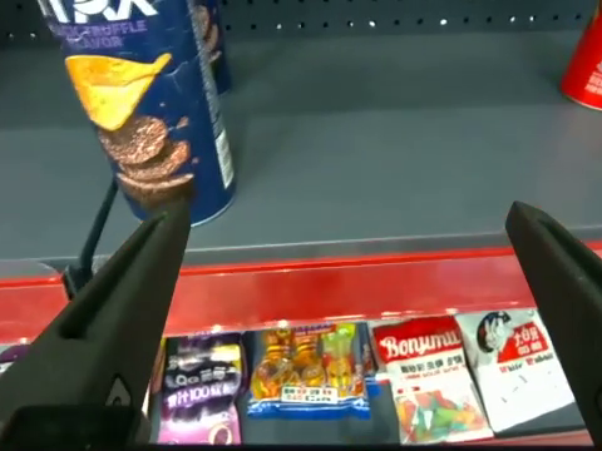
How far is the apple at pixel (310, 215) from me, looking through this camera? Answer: I can't answer that: there isn't an apple in the photo.
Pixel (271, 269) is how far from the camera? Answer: 22.1cm
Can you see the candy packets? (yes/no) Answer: yes
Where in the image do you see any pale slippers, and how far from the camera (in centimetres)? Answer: I'd need a view that shows the pale slippers, and this one doesn't.
